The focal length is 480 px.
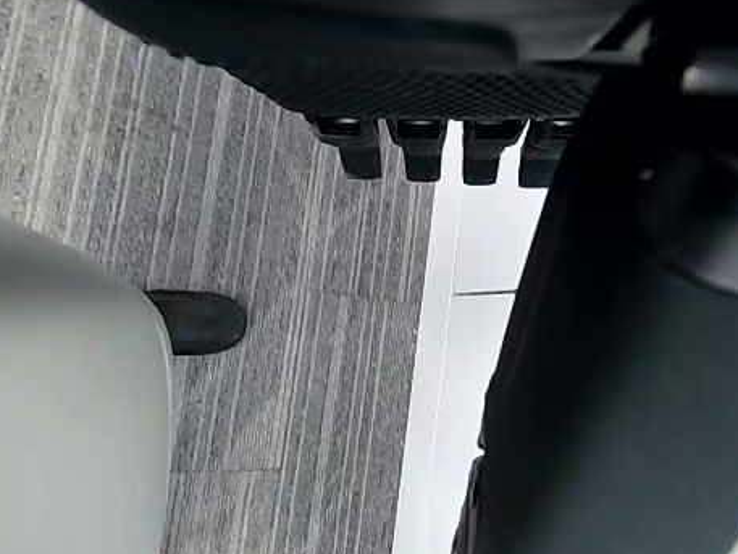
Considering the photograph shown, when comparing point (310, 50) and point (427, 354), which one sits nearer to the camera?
point (310, 50)

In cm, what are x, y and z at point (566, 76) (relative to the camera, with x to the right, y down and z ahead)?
(2.5, -2.5, 5.7)

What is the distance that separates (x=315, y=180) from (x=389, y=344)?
0.756ft

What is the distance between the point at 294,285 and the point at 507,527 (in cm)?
55.6

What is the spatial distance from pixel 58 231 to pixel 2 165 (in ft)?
0.270

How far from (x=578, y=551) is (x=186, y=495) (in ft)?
1.958

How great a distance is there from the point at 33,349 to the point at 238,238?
1.393 feet

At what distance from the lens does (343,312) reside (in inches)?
24.47

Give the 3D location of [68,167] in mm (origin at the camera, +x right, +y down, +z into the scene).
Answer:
(-308, -116, 557)

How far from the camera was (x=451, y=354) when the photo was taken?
21.38 inches

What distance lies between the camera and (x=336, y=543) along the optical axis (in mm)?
611

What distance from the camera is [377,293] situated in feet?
2.074

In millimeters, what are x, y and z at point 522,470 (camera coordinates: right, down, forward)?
(19, 24, 59)

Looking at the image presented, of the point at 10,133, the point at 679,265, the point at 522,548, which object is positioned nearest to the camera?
the point at 679,265

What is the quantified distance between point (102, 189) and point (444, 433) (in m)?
0.452

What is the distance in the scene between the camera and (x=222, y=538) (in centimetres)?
58.1

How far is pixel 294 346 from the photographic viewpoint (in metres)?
0.606

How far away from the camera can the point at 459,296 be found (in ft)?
1.781

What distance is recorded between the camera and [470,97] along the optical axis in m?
0.075

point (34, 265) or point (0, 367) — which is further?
point (34, 265)

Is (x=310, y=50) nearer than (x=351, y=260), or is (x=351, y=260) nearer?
(x=310, y=50)

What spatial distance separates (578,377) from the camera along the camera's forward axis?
50 mm

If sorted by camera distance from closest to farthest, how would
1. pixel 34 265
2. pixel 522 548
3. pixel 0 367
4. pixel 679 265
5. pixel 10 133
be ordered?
1. pixel 679 265
2. pixel 522 548
3. pixel 0 367
4. pixel 34 265
5. pixel 10 133
